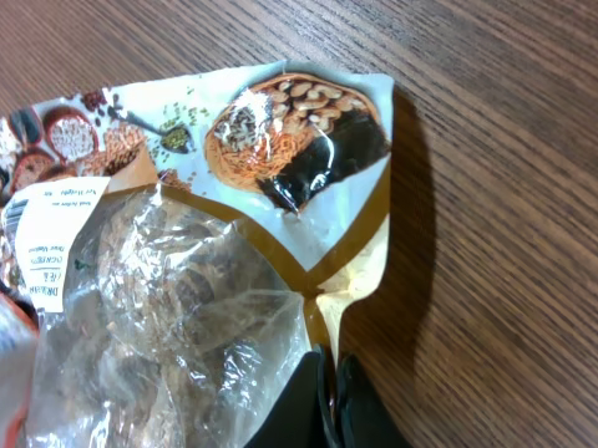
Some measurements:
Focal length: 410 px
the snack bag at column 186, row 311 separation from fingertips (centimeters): 3.7
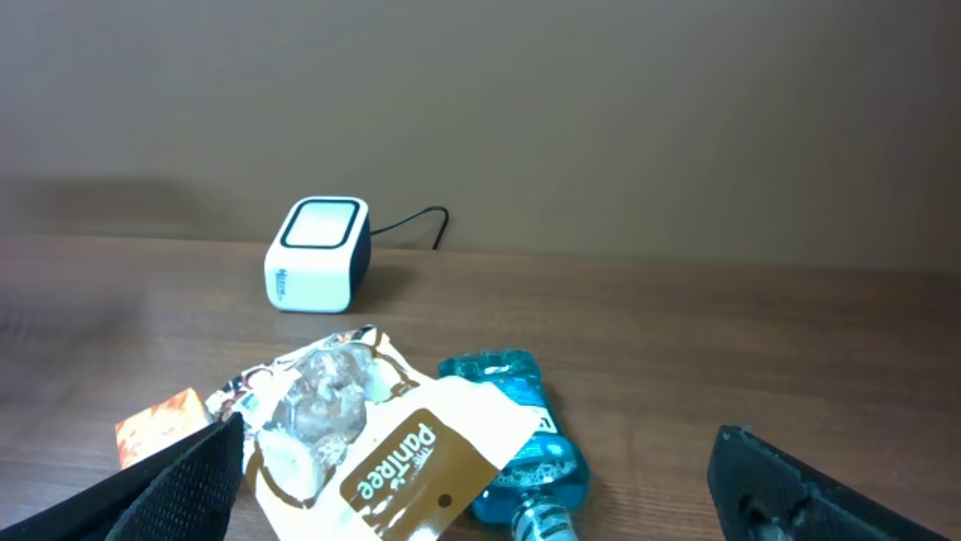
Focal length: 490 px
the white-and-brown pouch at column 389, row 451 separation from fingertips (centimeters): 21.2
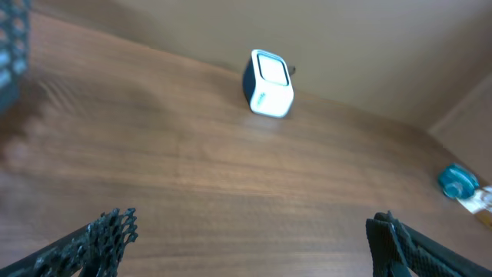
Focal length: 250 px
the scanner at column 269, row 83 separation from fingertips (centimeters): 42.1
